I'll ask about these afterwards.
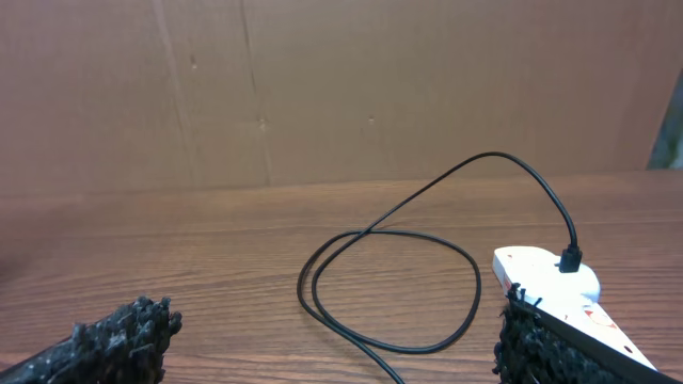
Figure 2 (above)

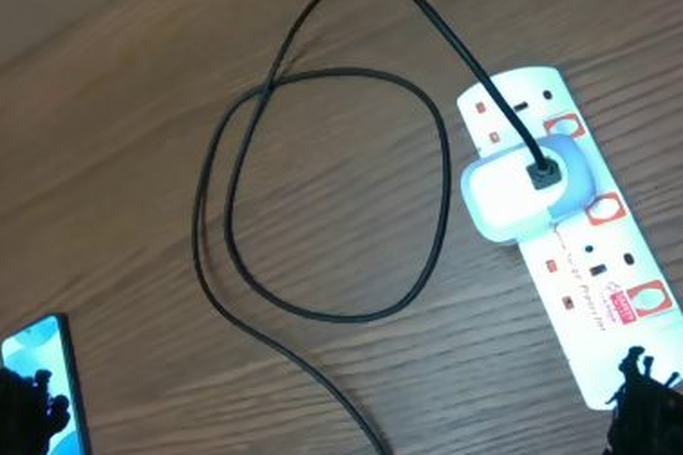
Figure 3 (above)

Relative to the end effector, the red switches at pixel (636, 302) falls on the right.
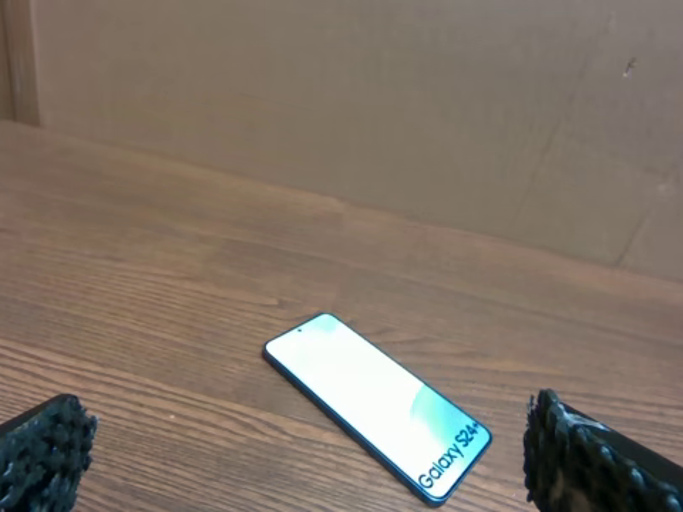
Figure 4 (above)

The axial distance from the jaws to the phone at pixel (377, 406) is 165 mm.
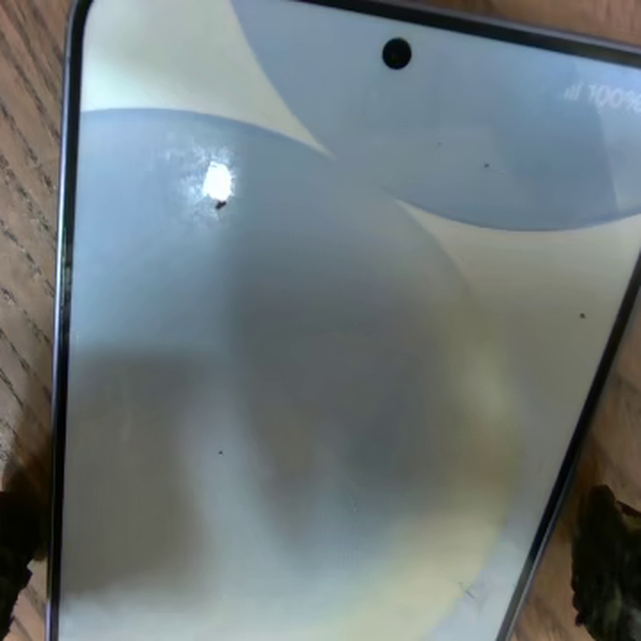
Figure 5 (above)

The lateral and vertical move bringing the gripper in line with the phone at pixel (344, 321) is 6 mm to the right and 37 mm up.
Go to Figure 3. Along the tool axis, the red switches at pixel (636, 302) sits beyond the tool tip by 192 mm.
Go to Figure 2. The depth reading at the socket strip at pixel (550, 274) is 293 mm.
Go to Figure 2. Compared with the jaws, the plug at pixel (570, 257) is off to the right.
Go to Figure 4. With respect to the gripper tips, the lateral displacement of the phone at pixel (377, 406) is 43 mm to the right.
